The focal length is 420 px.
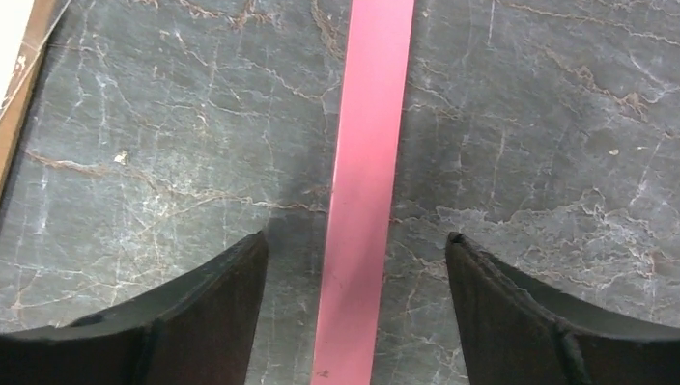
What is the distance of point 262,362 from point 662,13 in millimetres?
211

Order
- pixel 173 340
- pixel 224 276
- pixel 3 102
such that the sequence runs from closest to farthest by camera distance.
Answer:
pixel 173 340 < pixel 224 276 < pixel 3 102

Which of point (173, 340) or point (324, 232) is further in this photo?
point (324, 232)

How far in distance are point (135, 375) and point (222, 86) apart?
0.112 m

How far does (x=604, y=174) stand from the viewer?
0.535ft

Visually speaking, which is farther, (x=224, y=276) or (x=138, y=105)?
(x=138, y=105)

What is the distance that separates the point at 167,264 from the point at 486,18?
15.1 centimetres

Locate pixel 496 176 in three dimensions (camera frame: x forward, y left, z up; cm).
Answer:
(16.0, -6.1, 0.6)

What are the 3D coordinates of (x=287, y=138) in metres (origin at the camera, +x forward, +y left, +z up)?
(0.155, 0.019, 0.020)

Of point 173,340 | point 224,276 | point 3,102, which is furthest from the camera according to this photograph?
point 3,102

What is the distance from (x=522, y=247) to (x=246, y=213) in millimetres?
107

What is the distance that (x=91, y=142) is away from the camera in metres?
0.151

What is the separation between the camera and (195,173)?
0.504 feet

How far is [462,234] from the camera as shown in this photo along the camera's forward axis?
154 mm

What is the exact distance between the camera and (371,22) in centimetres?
15.5

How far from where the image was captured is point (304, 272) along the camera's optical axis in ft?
0.515

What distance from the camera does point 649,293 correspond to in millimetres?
166

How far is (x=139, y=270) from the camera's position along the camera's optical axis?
0.153 metres

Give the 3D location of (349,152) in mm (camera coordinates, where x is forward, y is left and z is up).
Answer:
(155, -4, 15)

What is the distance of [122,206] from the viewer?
6.00 inches

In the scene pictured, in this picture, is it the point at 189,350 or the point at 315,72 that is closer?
the point at 189,350

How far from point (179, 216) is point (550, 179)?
14.2cm

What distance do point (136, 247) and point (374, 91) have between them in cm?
10.3
